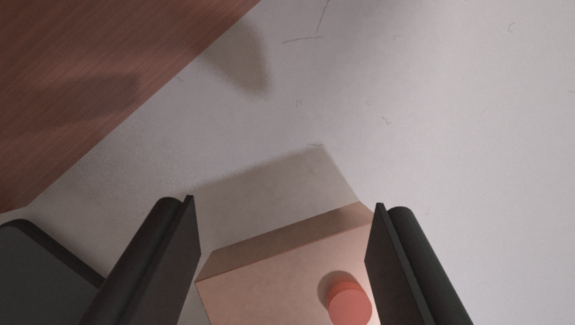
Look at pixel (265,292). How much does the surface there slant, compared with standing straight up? 90°
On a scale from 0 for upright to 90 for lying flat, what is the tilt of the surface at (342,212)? 0°
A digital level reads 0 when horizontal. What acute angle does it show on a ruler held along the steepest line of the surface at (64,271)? 0°
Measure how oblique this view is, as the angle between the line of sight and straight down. 5°
